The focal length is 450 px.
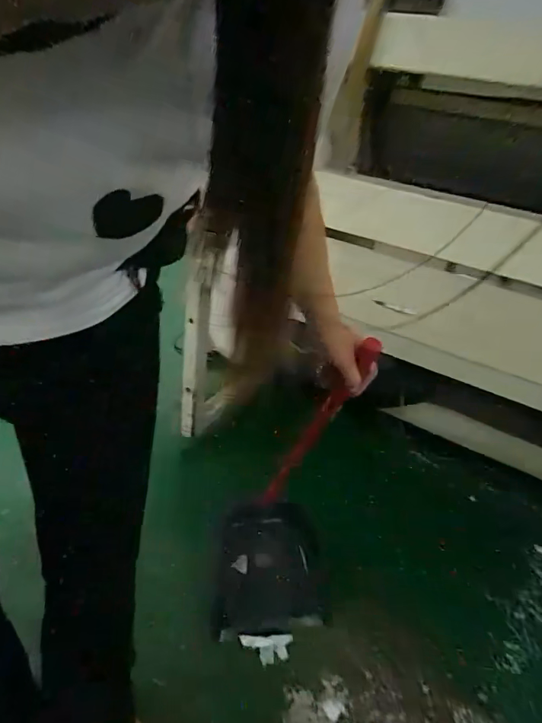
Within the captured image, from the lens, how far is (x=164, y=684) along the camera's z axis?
0.857 metres

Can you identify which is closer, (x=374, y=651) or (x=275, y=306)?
(x=374, y=651)

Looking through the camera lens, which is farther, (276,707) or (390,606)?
(390,606)

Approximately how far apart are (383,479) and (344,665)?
0.370 metres

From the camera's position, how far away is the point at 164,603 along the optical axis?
95.2 centimetres

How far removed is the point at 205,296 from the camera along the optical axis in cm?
117.1

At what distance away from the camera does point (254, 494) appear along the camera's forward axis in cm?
110.5

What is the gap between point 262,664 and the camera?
0.902 metres

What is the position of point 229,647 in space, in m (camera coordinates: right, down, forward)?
(-0.085, 0.585, 0.926)

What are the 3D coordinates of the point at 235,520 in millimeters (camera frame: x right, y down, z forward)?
(-84, 378, 1076)

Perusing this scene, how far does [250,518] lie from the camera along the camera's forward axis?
1.078 metres

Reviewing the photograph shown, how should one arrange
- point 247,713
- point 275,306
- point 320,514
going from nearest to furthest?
1. point 247,713
2. point 320,514
3. point 275,306

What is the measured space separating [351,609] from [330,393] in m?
0.474

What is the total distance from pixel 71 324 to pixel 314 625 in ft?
2.770

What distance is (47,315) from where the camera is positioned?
0.353m

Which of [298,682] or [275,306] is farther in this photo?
[275,306]

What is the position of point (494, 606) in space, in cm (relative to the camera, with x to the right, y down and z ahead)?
(36.0, 39.6, 72.9)

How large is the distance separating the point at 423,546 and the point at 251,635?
15.16 inches

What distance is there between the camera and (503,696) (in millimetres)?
880

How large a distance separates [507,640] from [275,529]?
0.499m

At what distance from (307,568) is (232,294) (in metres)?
0.717

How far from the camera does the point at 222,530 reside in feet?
3.494

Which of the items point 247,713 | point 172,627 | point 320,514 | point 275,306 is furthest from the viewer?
point 275,306
